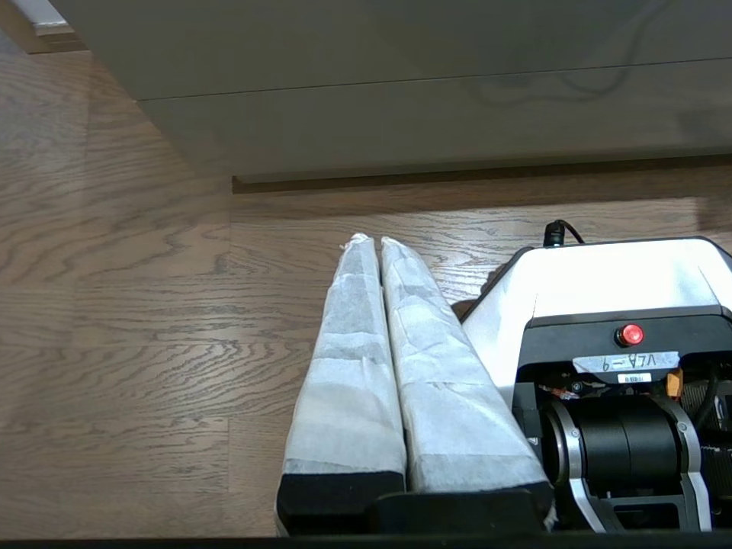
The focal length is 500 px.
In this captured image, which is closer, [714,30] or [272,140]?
[714,30]

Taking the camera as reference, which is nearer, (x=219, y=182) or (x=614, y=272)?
(x=614, y=272)

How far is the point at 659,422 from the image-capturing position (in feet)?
2.187

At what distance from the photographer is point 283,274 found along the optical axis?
3.006 feet

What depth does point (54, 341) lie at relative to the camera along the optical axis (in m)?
0.889

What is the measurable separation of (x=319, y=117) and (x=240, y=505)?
0.649m

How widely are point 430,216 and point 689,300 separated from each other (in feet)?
1.414

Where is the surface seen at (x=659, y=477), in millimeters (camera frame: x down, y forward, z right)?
(261, 655, 376)

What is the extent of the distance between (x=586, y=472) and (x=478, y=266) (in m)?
0.390

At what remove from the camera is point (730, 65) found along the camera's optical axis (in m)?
0.629

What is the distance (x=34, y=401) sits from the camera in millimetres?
868

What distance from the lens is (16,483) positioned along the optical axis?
0.841 metres

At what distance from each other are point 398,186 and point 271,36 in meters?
0.472

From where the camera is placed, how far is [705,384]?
0.687 meters

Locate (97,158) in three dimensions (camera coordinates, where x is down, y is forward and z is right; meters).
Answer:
(-0.235, 0.969, -0.540)

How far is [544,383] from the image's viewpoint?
67.5 centimetres

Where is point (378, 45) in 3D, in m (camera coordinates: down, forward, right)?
(-0.248, 0.543, 0.013)

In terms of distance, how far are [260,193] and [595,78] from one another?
0.586 metres

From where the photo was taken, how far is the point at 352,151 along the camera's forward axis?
802 millimetres

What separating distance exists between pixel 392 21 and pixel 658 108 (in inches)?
17.30

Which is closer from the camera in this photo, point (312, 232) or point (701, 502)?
point (701, 502)
